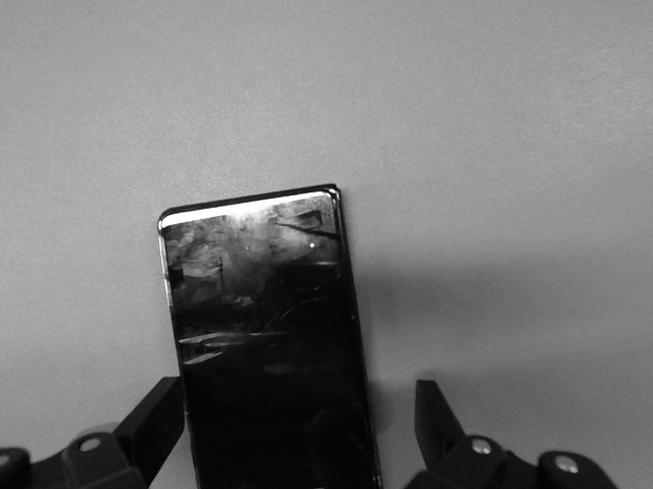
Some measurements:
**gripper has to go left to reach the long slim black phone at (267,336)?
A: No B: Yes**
B

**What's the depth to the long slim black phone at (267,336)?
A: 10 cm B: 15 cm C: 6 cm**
B

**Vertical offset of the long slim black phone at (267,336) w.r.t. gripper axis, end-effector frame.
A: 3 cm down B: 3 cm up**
B

